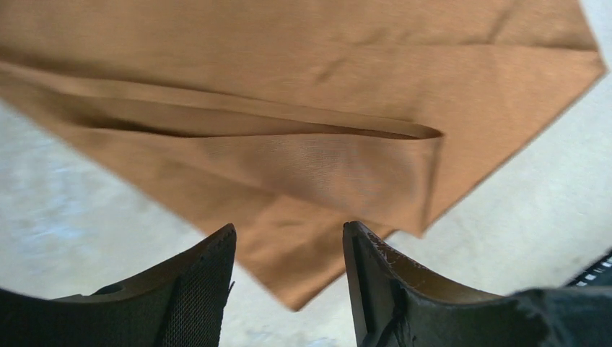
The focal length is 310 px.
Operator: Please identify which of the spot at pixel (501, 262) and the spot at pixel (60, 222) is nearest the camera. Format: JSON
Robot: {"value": "spot at pixel (60, 222)"}
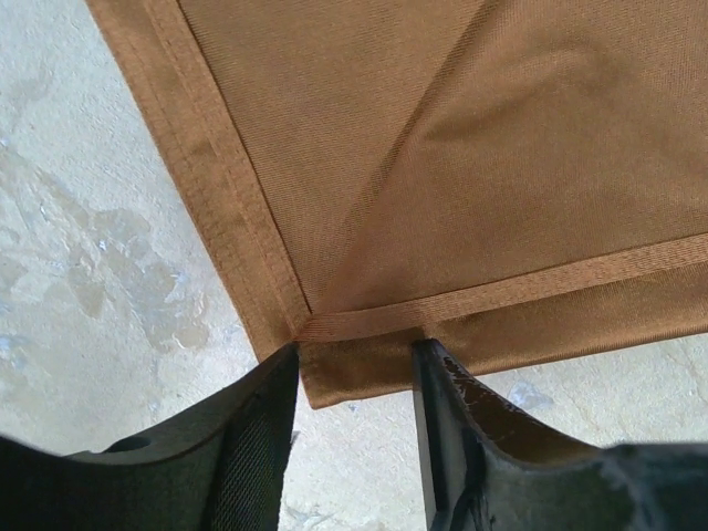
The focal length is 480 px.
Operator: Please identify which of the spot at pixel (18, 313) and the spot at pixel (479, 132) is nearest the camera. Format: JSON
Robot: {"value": "spot at pixel (479, 132)"}
